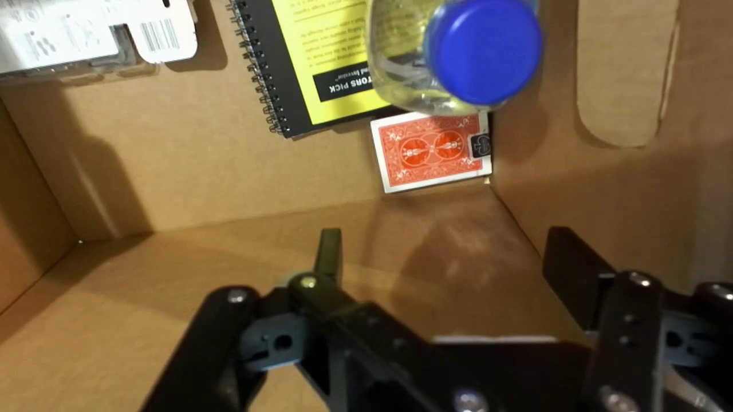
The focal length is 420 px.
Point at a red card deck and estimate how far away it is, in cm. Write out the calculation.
Location: (433, 151)
Edge pixels: (377, 157), (490, 136)
Size in the image = √((490 - 377)² + (157 - 136)²) = 115 px
Actual size ≈ 8.9 cm
Distance = focal length × actual size / size in the image = 420 × 8.9 / 115 = 32.5 cm
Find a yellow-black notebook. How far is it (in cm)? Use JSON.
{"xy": [326, 69], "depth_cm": 28.5}
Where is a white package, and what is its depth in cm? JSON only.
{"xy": [57, 34], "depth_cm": 28.8}
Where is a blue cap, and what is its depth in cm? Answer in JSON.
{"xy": [485, 51], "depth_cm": 11.1}
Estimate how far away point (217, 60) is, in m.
0.308
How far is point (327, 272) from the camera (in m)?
0.128
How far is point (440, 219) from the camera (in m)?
0.325
